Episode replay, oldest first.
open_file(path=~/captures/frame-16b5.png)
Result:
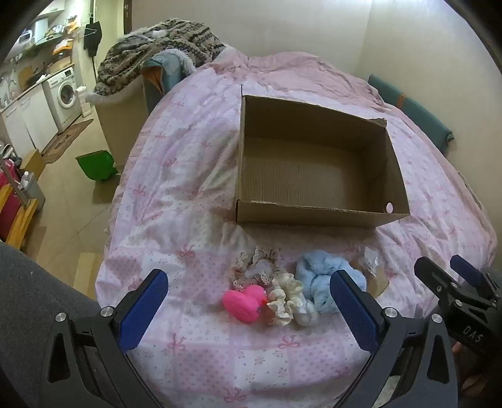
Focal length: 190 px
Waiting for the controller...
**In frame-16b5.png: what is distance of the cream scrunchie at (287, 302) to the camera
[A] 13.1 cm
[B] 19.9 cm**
B

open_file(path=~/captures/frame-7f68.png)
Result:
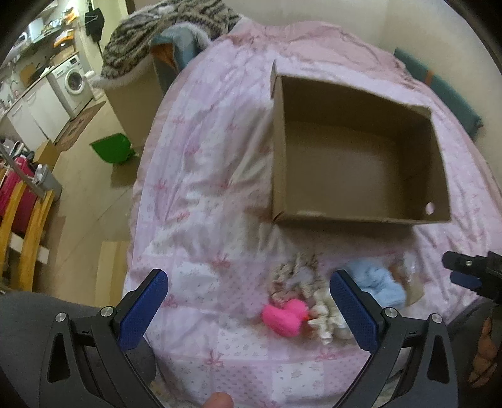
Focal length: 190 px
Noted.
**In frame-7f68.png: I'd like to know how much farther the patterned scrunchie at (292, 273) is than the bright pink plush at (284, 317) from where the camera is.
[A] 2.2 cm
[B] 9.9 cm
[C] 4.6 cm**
C

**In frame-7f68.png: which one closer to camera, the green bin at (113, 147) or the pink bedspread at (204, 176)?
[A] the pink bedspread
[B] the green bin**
A

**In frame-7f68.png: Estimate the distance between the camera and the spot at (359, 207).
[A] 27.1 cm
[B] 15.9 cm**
A

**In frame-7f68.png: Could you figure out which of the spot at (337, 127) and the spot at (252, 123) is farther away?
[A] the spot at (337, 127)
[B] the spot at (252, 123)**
B

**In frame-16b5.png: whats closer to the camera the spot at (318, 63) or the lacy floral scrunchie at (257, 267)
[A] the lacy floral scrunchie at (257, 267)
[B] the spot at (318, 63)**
A

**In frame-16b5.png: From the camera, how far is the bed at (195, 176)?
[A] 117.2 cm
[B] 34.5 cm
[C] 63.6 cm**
B

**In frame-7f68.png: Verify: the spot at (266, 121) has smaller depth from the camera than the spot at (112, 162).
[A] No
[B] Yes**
B

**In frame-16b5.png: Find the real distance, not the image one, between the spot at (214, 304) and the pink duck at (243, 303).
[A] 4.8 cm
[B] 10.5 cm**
A

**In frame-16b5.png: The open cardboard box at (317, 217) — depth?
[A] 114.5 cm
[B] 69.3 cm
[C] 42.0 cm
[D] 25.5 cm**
D

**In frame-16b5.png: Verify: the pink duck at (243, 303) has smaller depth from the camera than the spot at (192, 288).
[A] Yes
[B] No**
A

